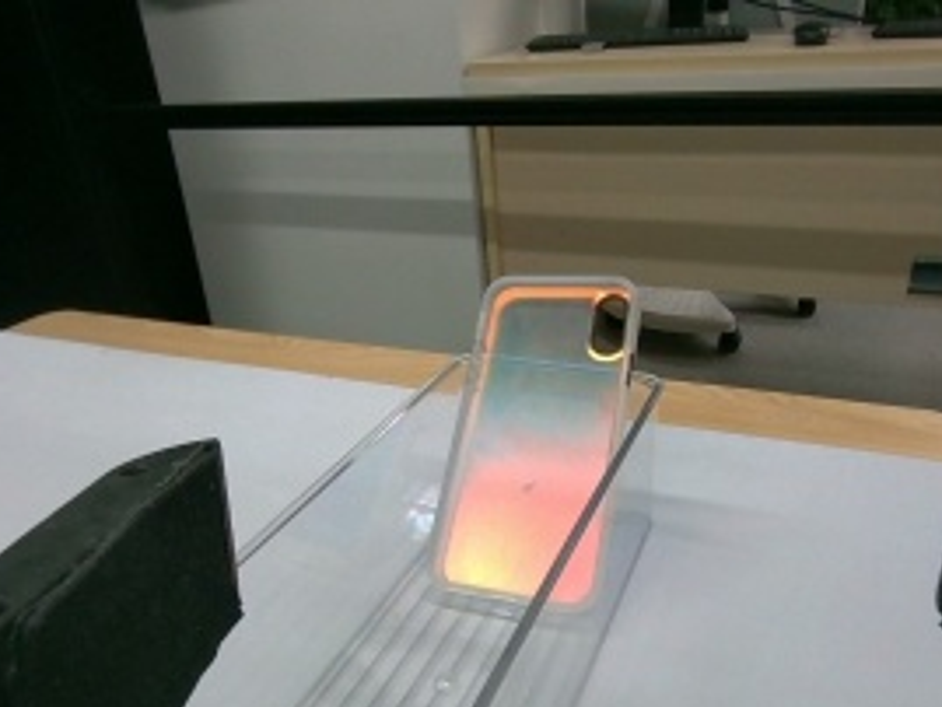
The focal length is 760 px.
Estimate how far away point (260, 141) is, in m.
1.67
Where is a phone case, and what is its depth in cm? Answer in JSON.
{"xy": [541, 418], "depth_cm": 33.4}
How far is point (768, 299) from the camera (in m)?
2.26
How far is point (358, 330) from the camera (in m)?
1.82
